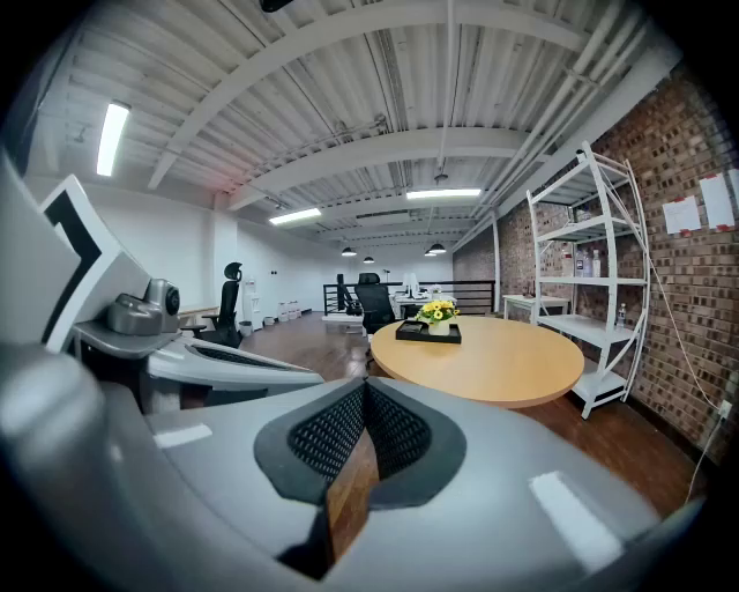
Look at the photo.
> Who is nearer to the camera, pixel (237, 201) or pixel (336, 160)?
It looks like pixel (336, 160) is nearer.
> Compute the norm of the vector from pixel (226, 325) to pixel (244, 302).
Just about 2.62 m.
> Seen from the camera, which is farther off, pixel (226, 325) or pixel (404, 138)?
I'd go with pixel (404, 138).
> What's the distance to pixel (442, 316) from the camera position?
It's about 0.79 m away.
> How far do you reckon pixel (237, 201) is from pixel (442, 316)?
Roughly 3.89 m in a straight line.
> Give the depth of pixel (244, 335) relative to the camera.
Roughly 3.15 m.
